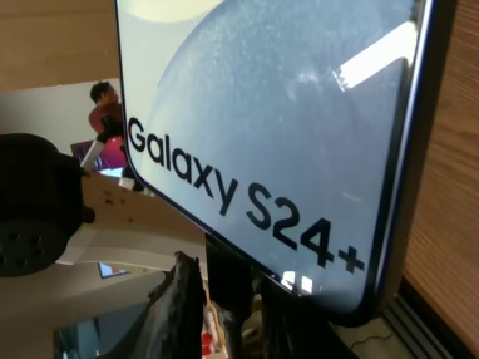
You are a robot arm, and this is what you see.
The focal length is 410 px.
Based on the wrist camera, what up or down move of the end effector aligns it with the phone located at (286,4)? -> 6.3 centimeters up in the tool frame.
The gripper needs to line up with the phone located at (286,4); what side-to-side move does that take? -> From here, 0.7 centimeters right.
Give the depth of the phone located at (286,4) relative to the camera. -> Somewhere near 6.0 centimeters.
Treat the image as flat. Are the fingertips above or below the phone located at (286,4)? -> In the image, the fingertips are below the phone located at (286,4).
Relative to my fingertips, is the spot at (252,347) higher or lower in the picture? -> The spot at (252,347) is lower in the picture.
